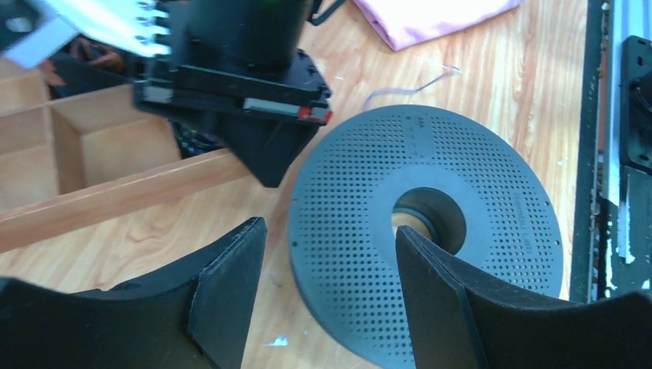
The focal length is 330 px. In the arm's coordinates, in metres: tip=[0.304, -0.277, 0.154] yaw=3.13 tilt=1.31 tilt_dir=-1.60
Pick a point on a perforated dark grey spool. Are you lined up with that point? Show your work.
Perforated dark grey spool: pixel (404, 147)
Going straight down, the gripper lands at: (324, 263)
Offset right in the picture ≈ 0.058 m
Offset up in the picture ≈ 0.091 m
Picture right, in the arm's axes = (cos(yaw), sin(yaw)) = (cos(3.13), sin(3.13)) = (-1.000, 0.012)
Picture up, in the arm's axes = (-sin(yaw), cos(yaw)) = (-0.012, -1.000)
Move = offset right × picture right + offset up × picture up = 0.058 × (-1.000, 0.012) + 0.091 × (-0.012, -1.000) = (-0.059, -0.090) m
Goal = tip + move = (0.304, -0.277) + (-0.059, -0.090) = (0.245, -0.367) m
Distance to move = √((-0.059)² + (-0.090)²) = 0.108 m
Lined up (within 0.02 m)? 0.108 ≥ 0.02, so no
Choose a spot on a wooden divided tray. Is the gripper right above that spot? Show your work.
Wooden divided tray: pixel (94, 165)
Going straight down, the gripper lands at: (324, 263)
Offset right in the picture ≈ -0.204 m
Offset up in the picture ≈ 0.090 m
Picture right, in the arm's axes = (cos(yaw), sin(yaw)) = (cos(3.13), sin(3.13)) = (-1.000, 0.012)
Picture up, in the arm's axes = (-sin(yaw), cos(yaw)) = (-0.012, -1.000)
Move = offset right × picture right + offset up × picture up = -0.204 × (-1.000, 0.012) + 0.090 × (-0.012, -1.000) = (0.203, -0.092) m
Goal = tip + move = (0.304, -0.277) + (0.203, -0.092) = (0.507, -0.369) m
Distance to move = √(0.203² + (-0.092)²) = 0.223 m
Lined up (within 0.02 m)? 0.223 ≥ 0.02, so no
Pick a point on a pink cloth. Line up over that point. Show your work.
Pink cloth: pixel (410, 22)
Going straight down, the gripper lands at: (324, 263)
Offset right in the picture ≈ 0.089 m
Offset up in the picture ≈ 0.277 m
Picture right, in the arm's axes = (cos(yaw), sin(yaw)) = (cos(3.13), sin(3.13)) = (-1.000, 0.012)
Picture up, in the arm's axes = (-sin(yaw), cos(yaw)) = (-0.012, -1.000)
Move = offset right × picture right + offset up × picture up = 0.089 × (-1.000, 0.012) + 0.277 × (-0.012, -1.000) = (-0.092, -0.276) m
Goal = tip + move = (0.304, -0.277) + (-0.092, -0.276) = (0.212, -0.553) m
Distance to move = √((-0.092)² + (-0.276)²) = 0.291 m
Lined up before the move (within 0.02 m)? 0.291 ≥ 0.02, so no
